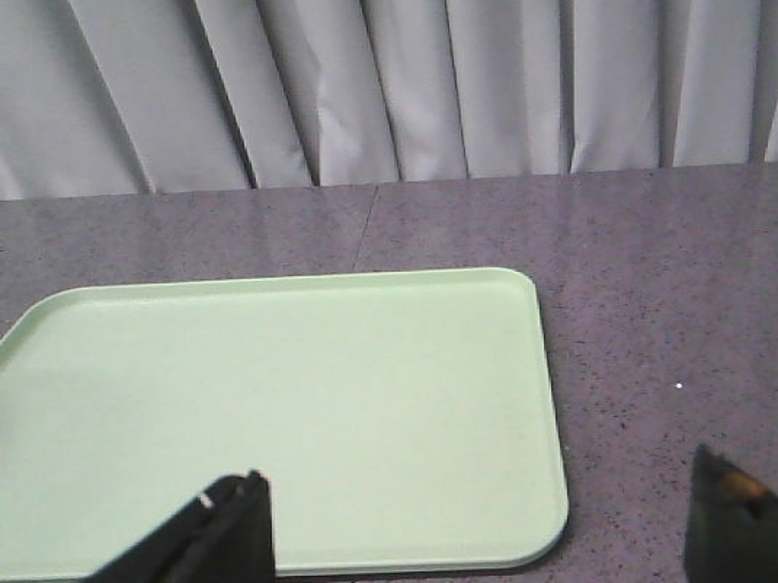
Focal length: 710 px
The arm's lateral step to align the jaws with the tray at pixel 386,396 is 5 cm left.
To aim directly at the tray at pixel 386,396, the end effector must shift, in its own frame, down.
